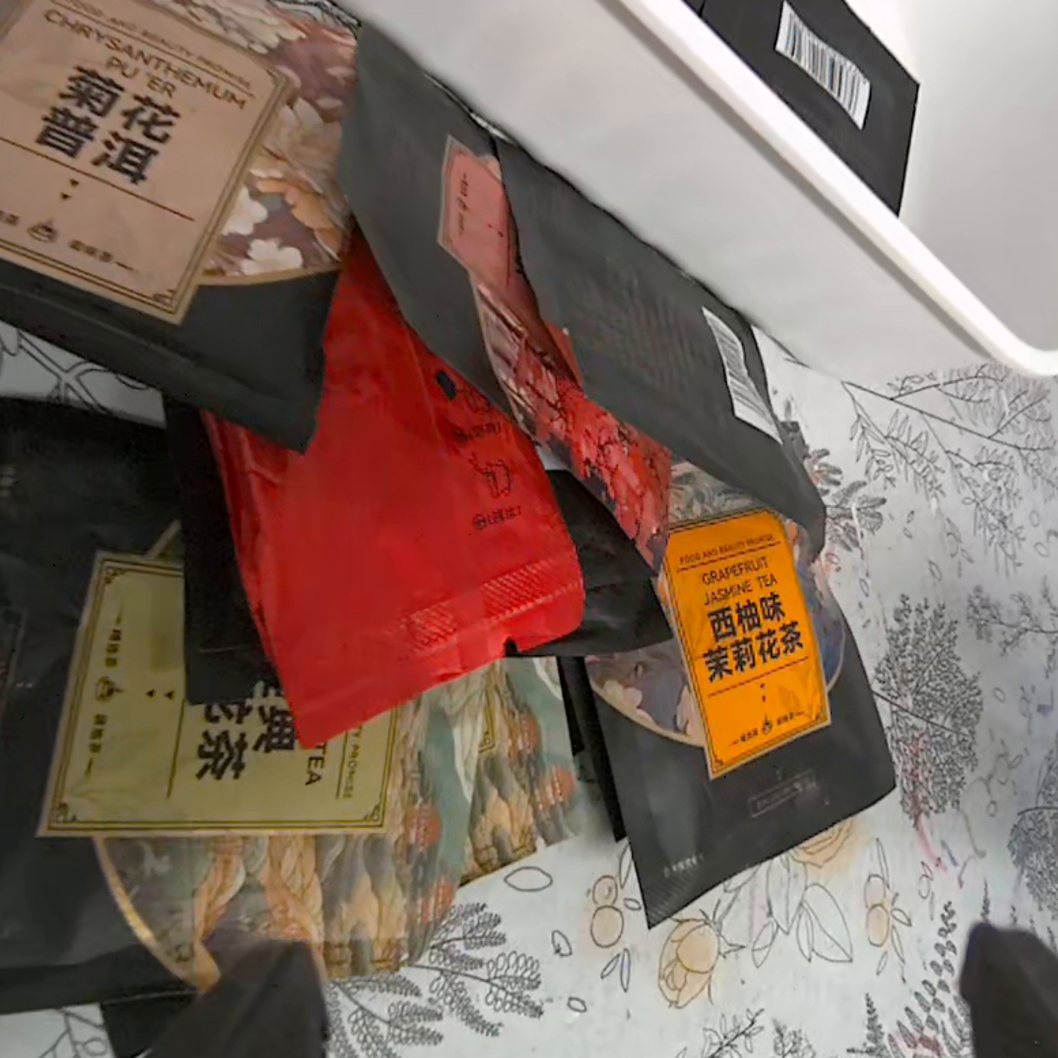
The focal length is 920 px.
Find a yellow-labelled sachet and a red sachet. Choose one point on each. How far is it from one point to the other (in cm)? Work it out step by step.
Yellow-labelled sachet: pixel (165, 749), depth ≈ 13.6 cm
Red sachet: pixel (395, 539), depth ≈ 13.9 cm
Difference across the image ≈ 4.4 cm
Depth difference = 13.9 - 13.6 = 0.3 cm
Distance = sqrt(difference across the image^2 + depth difference^2) = sqrt(4.4^2 + 0.3^2) = 4.4 cm
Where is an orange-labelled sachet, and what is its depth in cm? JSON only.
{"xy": [746, 685], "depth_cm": 20.1}
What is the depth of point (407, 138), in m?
0.16
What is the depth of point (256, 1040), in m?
0.08
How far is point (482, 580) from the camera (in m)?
0.15
